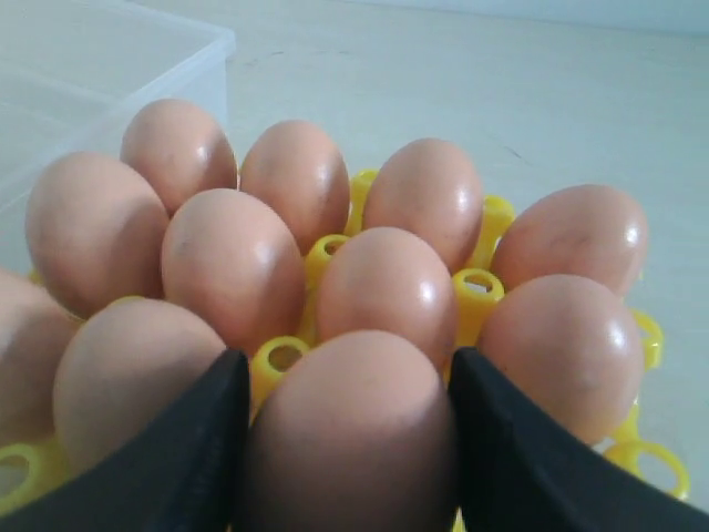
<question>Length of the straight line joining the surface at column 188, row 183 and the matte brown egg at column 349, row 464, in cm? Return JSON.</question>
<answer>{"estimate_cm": 13.7}</answer>
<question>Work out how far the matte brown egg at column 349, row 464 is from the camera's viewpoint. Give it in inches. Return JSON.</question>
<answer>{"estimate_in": 3.3}</answer>
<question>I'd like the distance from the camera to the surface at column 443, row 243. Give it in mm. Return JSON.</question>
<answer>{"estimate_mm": 181}</answer>
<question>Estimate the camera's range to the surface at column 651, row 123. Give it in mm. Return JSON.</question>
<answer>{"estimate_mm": 366}</answer>
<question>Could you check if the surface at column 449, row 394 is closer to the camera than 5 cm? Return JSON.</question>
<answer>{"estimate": false}</answer>
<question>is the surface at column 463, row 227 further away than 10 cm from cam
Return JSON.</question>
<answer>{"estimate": true}</answer>
